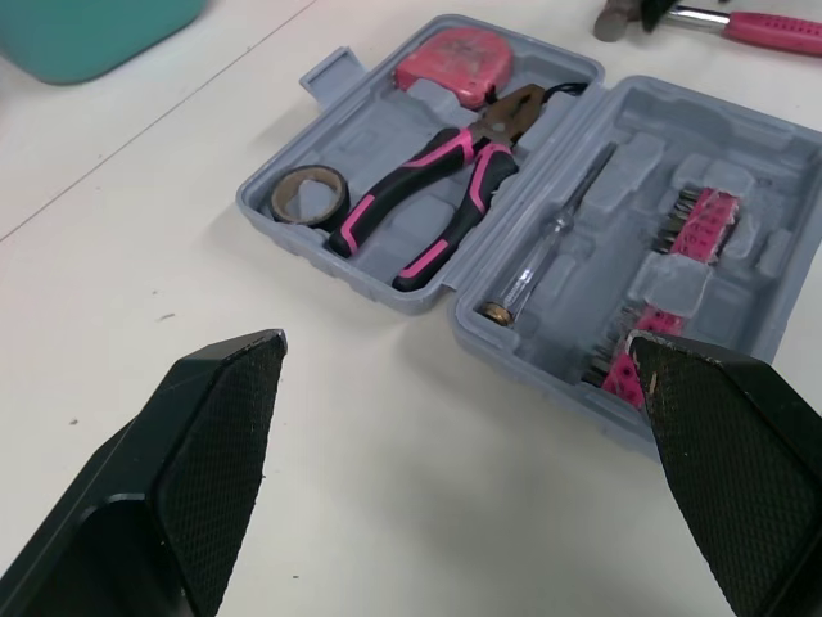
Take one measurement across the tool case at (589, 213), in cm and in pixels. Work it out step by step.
Real size ≈ 26.4 cm
Edge pixels: (323, 62), (785, 325)
Size in the image = √((785 − 323)² + (325 − 62)²) = 532 px
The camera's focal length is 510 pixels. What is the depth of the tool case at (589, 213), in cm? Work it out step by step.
Distance = focal length × real size ÷ size in the image = 510 × 26.4 ÷ 532 = 25.3 cm
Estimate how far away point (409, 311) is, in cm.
23.0
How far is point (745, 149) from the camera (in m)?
0.263
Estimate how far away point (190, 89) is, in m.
0.348
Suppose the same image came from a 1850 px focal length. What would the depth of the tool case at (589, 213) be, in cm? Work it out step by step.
Distance = focal length × real size ÷ size in the image = 1850 × 26.4 ÷ 532 = 91.8 cm
